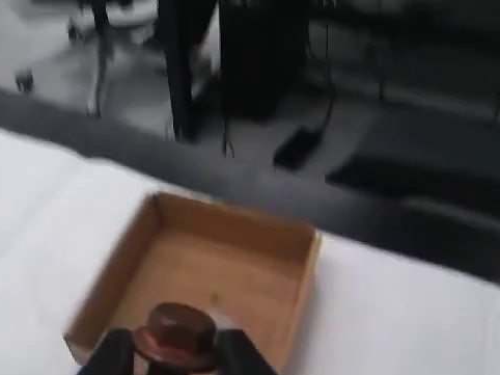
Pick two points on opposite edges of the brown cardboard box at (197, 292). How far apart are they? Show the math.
True size ≈ 15.7 cm
Edge pixels: (102, 274), (301, 313)
Size in the image = √((301 − 102)² + (313 − 274)²) = 203 px
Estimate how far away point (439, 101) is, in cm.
178.5
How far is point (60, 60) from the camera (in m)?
2.143
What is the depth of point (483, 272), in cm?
43.0
